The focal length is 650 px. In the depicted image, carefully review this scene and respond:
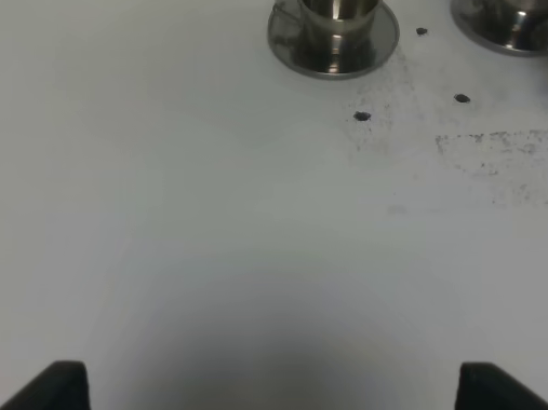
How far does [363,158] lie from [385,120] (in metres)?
0.035

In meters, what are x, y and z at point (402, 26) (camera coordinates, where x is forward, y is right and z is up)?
(0.481, 0.092, 0.128)

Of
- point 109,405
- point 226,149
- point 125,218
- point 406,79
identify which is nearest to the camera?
point 109,405

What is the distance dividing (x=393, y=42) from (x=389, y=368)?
0.767 ft

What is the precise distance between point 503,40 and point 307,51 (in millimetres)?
135

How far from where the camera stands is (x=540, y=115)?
435 mm

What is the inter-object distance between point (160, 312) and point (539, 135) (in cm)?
26.2

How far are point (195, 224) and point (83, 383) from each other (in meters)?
0.272

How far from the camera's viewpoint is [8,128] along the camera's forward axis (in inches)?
16.64

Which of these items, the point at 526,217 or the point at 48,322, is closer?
the point at 48,322

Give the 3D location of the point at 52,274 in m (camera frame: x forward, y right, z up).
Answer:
(0.366, -0.124, -0.039)

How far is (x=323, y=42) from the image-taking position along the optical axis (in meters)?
0.447

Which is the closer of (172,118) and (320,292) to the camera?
(320,292)

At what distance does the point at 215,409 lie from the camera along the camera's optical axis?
326 millimetres

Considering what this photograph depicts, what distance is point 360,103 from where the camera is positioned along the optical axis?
17.32 inches

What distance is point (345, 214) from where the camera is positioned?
0.391m

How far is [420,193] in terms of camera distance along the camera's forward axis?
0.400 m

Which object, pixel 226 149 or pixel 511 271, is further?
pixel 226 149

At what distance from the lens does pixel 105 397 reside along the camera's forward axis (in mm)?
328

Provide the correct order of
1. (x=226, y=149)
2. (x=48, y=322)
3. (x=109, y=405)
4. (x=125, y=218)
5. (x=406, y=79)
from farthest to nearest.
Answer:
1. (x=406, y=79)
2. (x=226, y=149)
3. (x=125, y=218)
4. (x=48, y=322)
5. (x=109, y=405)

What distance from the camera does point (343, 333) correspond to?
1.147 feet

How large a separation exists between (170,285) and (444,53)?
0.253 meters

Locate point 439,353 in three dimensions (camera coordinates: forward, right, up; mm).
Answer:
(344, 86, -78)
